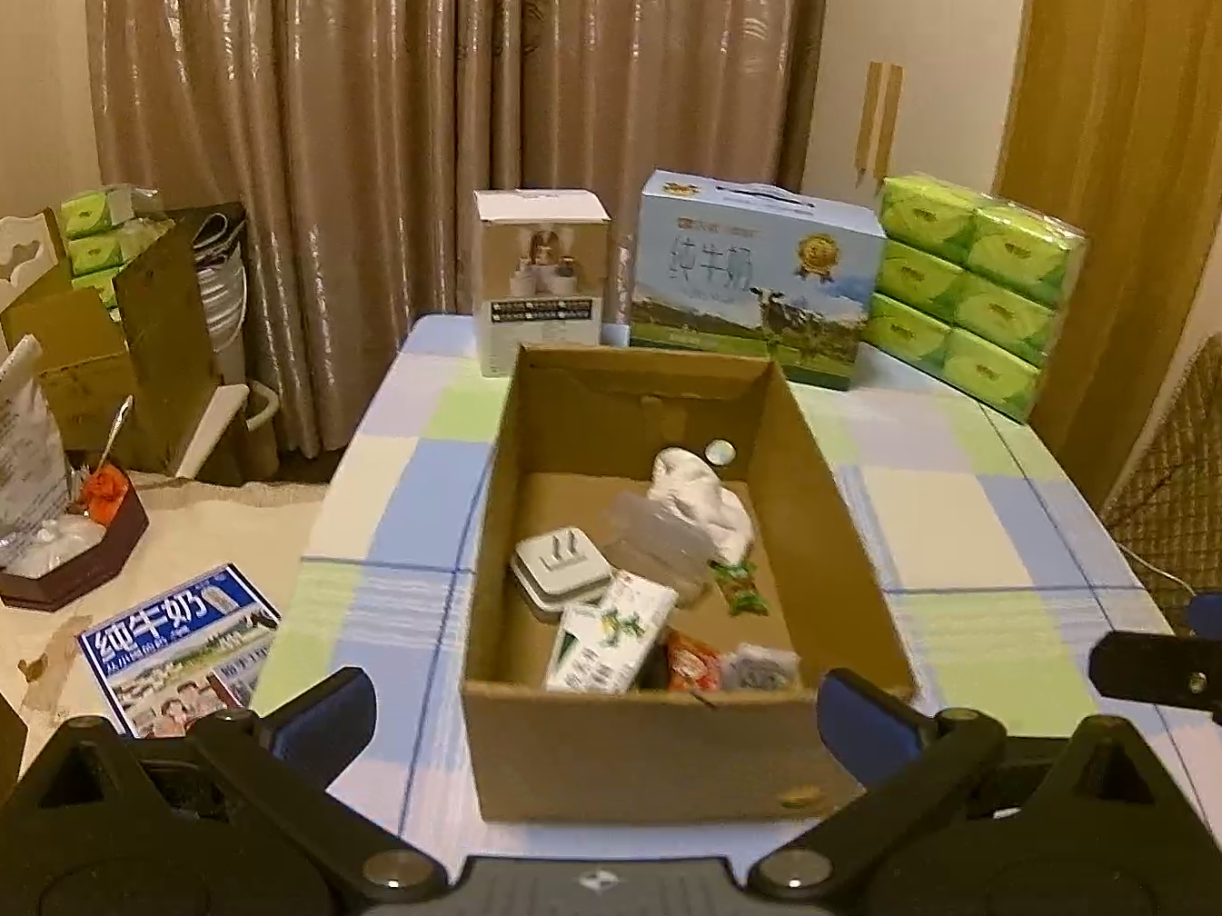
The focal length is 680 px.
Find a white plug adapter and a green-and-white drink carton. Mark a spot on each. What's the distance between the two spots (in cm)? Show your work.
White plug adapter: at (557, 568), depth ≈ 47.8 cm
Green-and-white drink carton: at (611, 636), depth ≈ 39.5 cm
Difference across the image ≈ 5.0 cm
Depth difference = 47.8 − 39.5 = 8.3 cm
Distance = √(difference across the image² + depth difference²) = √(5.0² + 8.3²) = 9.7 cm
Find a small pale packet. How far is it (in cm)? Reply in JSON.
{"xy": [760, 668], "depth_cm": 42.6}
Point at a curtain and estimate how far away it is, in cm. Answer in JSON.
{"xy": [434, 113], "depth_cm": 131.3}
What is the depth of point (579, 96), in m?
1.348
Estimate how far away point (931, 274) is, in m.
0.755
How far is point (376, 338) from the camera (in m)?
1.700
